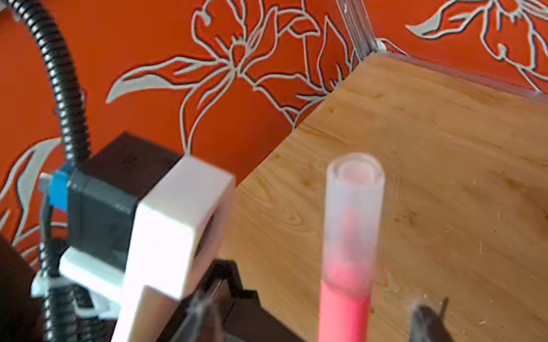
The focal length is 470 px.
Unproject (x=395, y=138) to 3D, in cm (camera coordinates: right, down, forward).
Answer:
(18.9, -5.0, 71.2)

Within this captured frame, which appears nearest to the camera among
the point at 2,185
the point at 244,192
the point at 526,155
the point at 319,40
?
the point at 526,155

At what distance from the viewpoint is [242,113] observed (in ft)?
2.698

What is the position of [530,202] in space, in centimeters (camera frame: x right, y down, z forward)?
(30.7, 3.3, 55.2)

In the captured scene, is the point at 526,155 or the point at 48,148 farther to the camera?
the point at 48,148

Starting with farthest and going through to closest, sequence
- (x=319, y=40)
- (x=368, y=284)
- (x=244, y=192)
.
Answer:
(x=319, y=40) > (x=244, y=192) > (x=368, y=284)

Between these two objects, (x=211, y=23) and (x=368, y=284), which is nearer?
(x=368, y=284)

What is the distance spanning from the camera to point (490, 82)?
70.9cm

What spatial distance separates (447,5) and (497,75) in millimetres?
134

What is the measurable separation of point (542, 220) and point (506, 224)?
39mm

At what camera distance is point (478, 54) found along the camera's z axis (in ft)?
2.322

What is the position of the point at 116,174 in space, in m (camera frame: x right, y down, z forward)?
(-0.050, -0.001, 0.158)

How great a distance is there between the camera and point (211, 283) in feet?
0.776

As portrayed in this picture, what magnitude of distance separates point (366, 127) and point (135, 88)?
1.200ft

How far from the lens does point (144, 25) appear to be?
670 mm

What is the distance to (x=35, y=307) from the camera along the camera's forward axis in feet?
0.749

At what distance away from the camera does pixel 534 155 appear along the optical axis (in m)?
0.585

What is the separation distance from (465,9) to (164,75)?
0.473 m

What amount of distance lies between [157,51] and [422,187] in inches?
16.78

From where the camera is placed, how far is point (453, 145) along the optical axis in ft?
2.149

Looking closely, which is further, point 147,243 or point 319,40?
point 319,40

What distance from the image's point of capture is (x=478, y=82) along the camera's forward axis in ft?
2.362

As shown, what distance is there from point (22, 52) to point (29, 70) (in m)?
0.024
